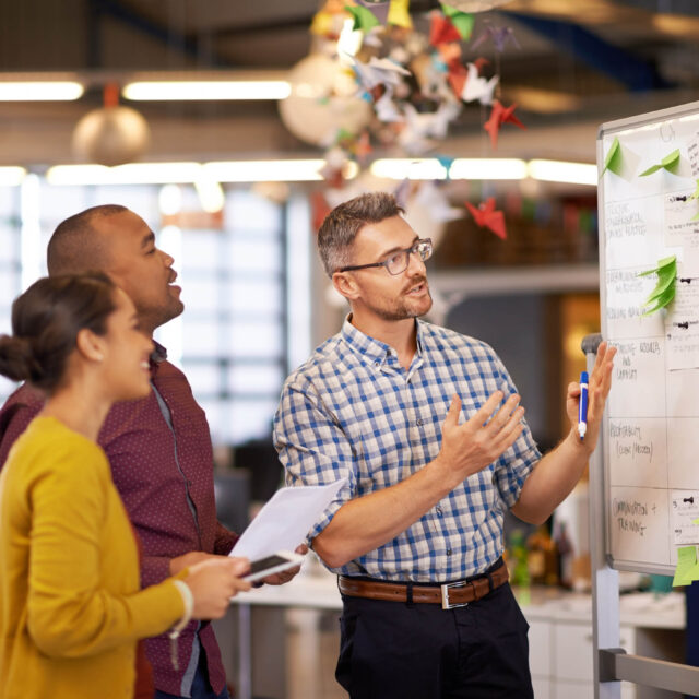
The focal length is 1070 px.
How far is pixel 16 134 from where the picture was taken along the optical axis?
10.1 meters

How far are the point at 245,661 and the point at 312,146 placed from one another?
6519 mm

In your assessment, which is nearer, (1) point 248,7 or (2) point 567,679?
(2) point 567,679

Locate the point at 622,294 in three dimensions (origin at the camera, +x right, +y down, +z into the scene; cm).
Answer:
(67, -14, 263)

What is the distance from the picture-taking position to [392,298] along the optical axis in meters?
2.46

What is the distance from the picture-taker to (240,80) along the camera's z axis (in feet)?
18.3

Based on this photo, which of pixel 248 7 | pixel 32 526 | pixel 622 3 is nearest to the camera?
pixel 32 526

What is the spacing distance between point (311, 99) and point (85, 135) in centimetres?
107

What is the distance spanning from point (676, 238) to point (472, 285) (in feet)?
25.5

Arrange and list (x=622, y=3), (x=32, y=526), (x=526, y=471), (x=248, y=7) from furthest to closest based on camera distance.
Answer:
(x=248, y=7) → (x=622, y=3) → (x=526, y=471) → (x=32, y=526)

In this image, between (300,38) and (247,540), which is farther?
(300,38)

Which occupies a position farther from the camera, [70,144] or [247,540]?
[70,144]

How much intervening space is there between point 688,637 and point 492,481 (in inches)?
30.6

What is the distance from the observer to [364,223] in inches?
99.1

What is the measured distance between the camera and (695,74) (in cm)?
863

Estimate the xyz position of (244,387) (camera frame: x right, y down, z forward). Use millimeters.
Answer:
(-1043, 373, 10562)

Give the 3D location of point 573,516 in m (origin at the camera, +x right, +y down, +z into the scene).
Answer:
(0.90, 0.67, 4.30)

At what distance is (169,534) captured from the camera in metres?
2.14

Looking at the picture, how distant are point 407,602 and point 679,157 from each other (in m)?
1.20

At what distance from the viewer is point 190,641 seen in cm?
218

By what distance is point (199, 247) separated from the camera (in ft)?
34.0

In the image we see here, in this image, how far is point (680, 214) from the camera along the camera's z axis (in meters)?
2.48

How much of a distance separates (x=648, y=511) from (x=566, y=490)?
0.22 metres
